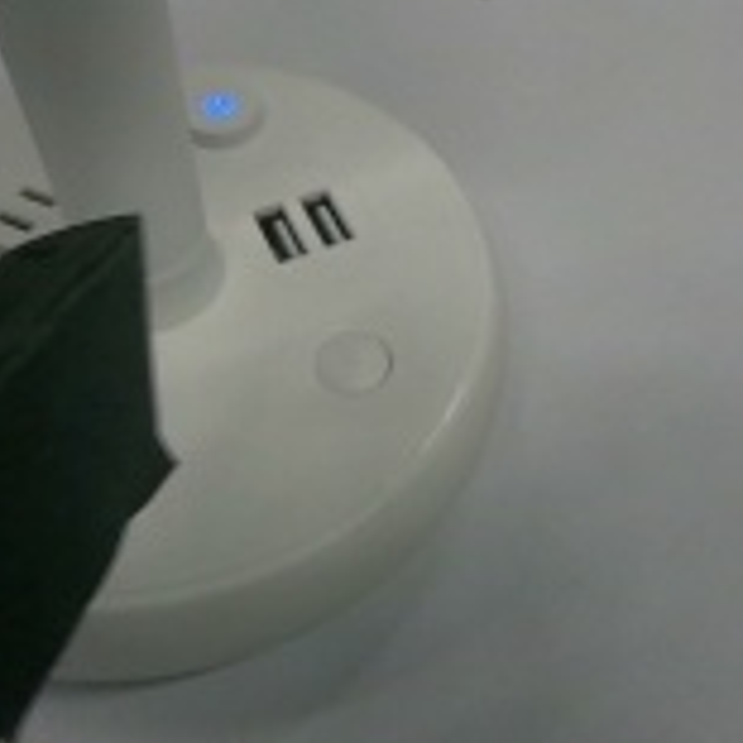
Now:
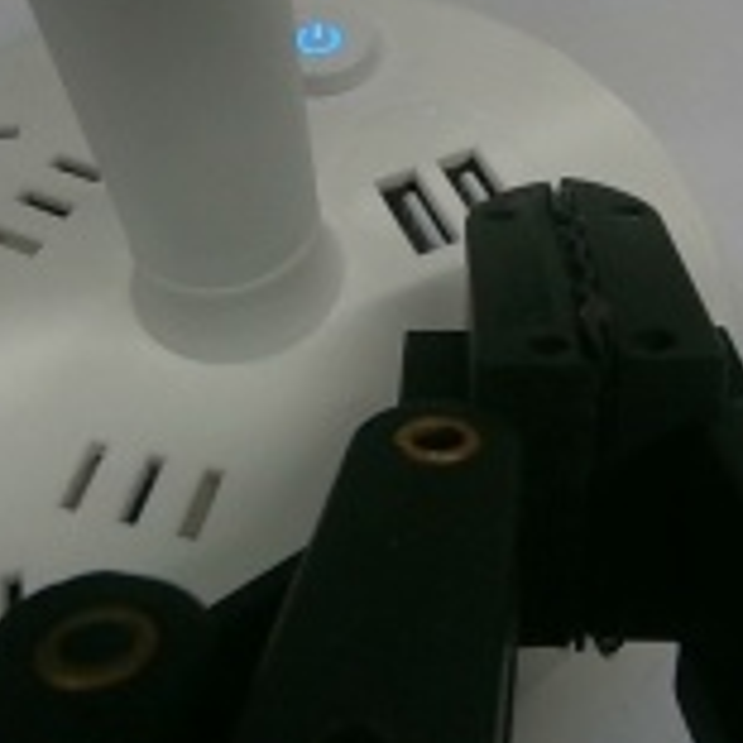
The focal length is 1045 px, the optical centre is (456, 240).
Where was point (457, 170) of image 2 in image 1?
[313, 204]
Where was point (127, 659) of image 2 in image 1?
on the gripper
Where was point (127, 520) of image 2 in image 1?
hidden
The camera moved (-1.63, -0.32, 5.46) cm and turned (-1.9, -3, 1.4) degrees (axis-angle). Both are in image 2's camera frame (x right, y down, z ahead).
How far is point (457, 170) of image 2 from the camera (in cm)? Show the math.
In image 1: (313, 204)
Lens distortion: small
With the camera's turn undone = (313, 204) rotated by (1.9, 3, -1.4) degrees = (367, 172)
Disparity in x = 367 - 457 = -90 px
Pixels from centre = 367 - 456 = -89 px
Depth = (focal length · move right - pixels from centre · move ahead) / disparity = (1045 · (-1.63) - (-89) · 5.46) / (-90) = (-1703.35 - (-485.94)) / (-90) = -1217.41 / (-90) = 13.5 cm
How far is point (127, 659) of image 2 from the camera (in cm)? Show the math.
In image 1: it moves with the camera, so can't triangulate
Estimated depth ≈ 5.6 cm
